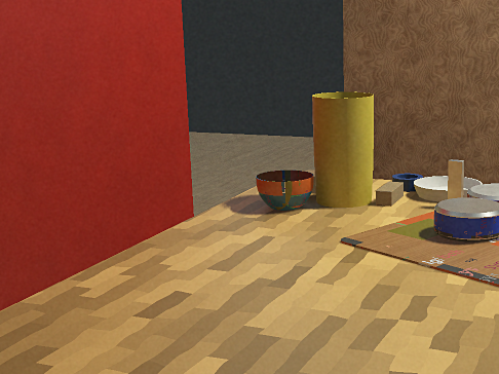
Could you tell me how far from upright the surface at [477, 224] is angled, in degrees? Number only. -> 0
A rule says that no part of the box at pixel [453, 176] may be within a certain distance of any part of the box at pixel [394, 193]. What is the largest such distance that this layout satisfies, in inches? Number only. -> 2.9
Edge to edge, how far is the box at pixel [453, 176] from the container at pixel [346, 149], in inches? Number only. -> 4.2
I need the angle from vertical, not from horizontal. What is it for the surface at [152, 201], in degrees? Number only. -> 0
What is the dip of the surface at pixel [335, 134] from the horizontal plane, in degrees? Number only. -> 89
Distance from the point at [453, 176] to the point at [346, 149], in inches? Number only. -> 6.0
